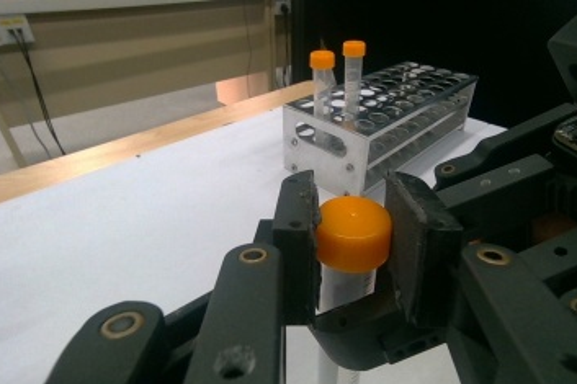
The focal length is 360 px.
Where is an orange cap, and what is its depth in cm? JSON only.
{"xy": [353, 229], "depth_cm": 9.2}
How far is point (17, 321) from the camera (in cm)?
22.9
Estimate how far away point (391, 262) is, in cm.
9.5
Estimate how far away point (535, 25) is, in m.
0.854
